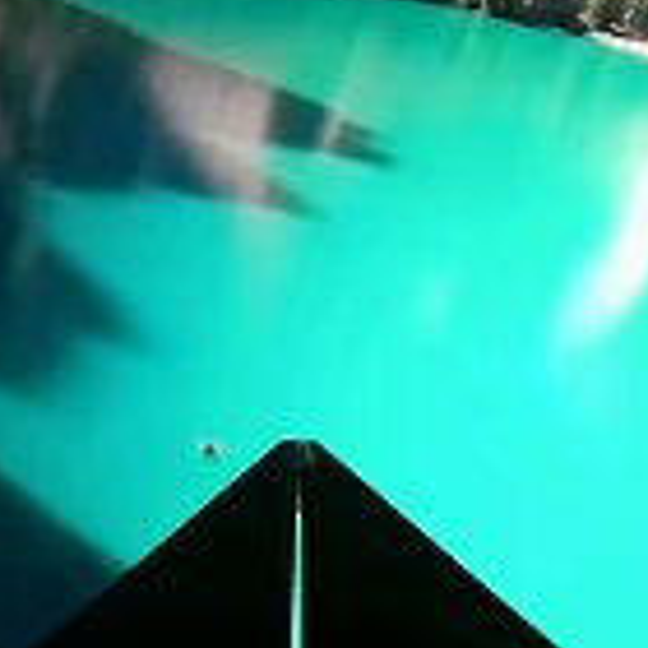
[request] How far off is the spot at <576, 155> from whoever took this picture? [m]
[reply] I'd say 0.366 metres.
[request] How far into the scene is the spot at <252, 196>, counting from the camera? [m]
[reply] Estimated at 0.398 metres.
[request] How much more remote from the camera is the spot at <335, 6> than the spot at <641, 474>? [m]
[reply] Around 0.068 metres, I think.
[request] Depth reading at the spot at <576, 622>? [m]
[reply] 0.333 metres, roughly.
